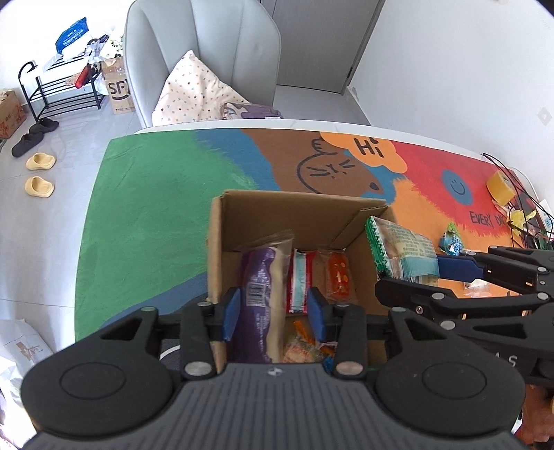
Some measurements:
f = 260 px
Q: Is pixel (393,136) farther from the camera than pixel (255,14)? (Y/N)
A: N.
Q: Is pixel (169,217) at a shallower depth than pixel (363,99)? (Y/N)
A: Y.
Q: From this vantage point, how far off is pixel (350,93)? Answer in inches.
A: Approximately 68.7 inches.
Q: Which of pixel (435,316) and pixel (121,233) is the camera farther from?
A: Pixel (121,233).
